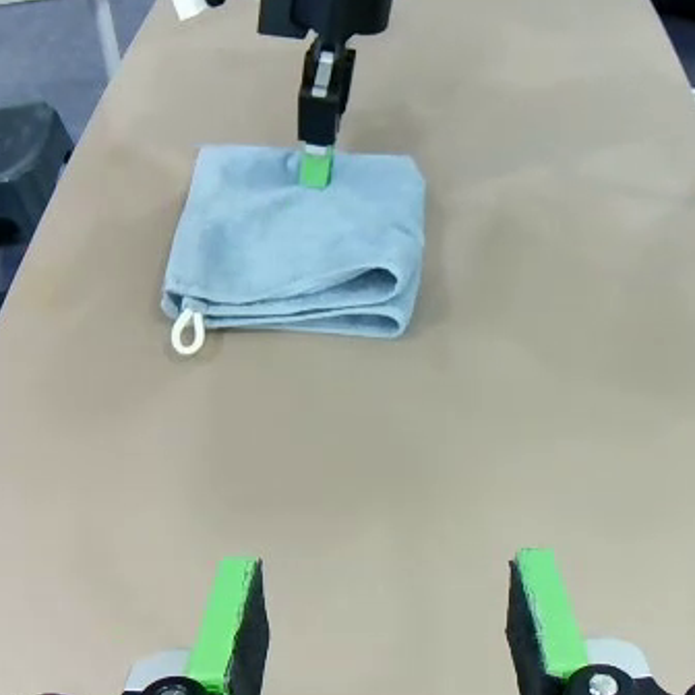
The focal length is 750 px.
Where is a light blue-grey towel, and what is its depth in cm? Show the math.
Location: (272, 253)
Edges: (176, 234), (420, 250)
Apparent size = sqrt((420 - 176)^2 + (250 - 234)^2) = 245 px
Real size ≈ 17.9 cm
Depth = focal length * real size / apparent size = 750 * 17.9 / 245 = 54.8 cm
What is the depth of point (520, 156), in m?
0.622
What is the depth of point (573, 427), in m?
0.477
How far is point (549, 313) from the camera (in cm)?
52.7
